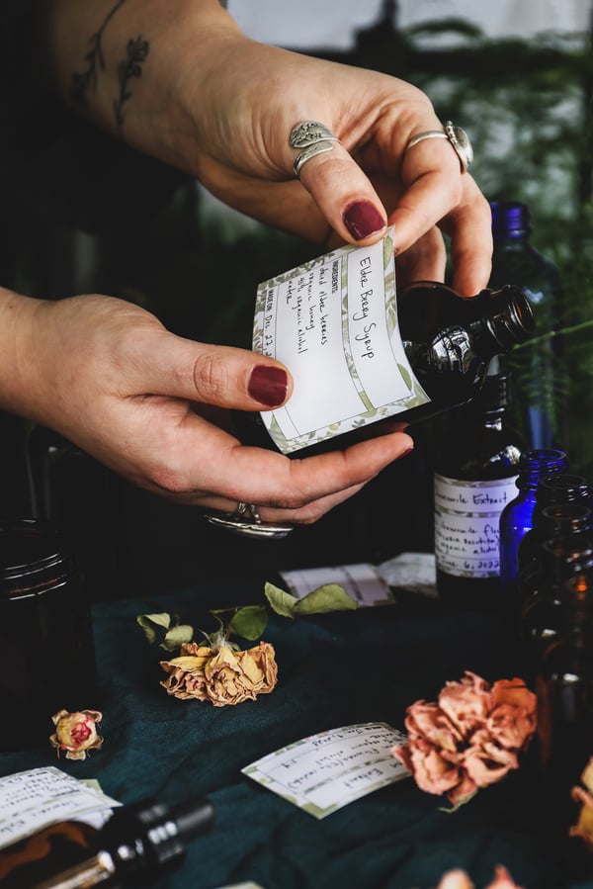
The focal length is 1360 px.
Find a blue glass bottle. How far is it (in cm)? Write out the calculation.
Position in the image: (548, 315)
Edges: (514, 201), (550, 446)
Span in pixels = sqrt((550 - 514)**2 + (446 - 201)**2) = 248 px
Actual span ~ 12.2 cm
Depth = focal length * actual span / span in pixels = 1360 * 12.2 / 248 = 66.9 cm
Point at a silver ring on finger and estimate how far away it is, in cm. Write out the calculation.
Position in the image: (247, 523)
Edges: (204, 513), (290, 531)
Span in pixels = sqrt((290 - 204)**2 + (531 - 513)**2) = 88 px
Actual span ~ 3.6 cm
Depth = focal length * actual span / span in pixels = 1360 * 3.6 / 88 = 55.6 cm
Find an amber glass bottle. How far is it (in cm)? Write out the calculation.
Position in the image: (431, 373)
Edges: (244, 441), (529, 305)
Span in pixels = sqrt((529 - 244)**2 + (441 - 305)**2) = 316 px
Actual span ~ 11.3 cm
Depth = focal length * actual span / span in pixels = 1360 * 11.3 / 316 = 48.6 cm
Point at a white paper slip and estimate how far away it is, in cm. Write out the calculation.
Position in the image: (336, 344)
Edges: (324, 439), (344, 247)
Span in pixels = sqrt((344 - 324)**2 + (439 - 247)**2) = 193 px
Actual span ~ 6.5 cm
Depth = focal length * actual span / span in pixels = 1360 * 6.5 / 193 = 45.8 cm
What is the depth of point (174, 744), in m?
0.47
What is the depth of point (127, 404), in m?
0.51
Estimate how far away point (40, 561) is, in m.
0.47
